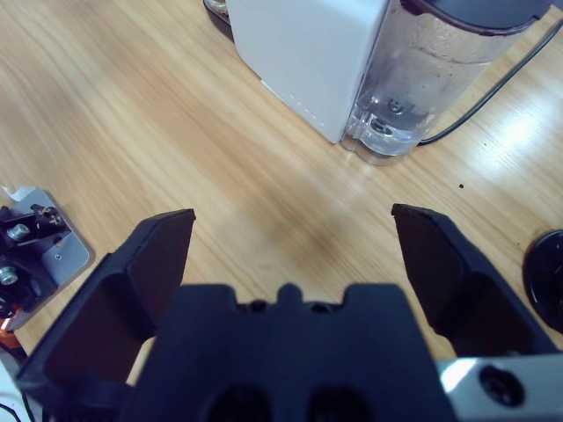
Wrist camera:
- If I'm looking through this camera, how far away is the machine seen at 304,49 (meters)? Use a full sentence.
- The z-distance from the camera to the machine seen at 304,49 is 0.221 m.
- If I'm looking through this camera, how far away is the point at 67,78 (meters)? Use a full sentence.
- The z-distance from the camera to the point at 67,78 is 0.321 m.
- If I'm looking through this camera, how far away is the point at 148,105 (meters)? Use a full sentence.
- The z-distance from the camera to the point at 148,105 is 0.311 m.
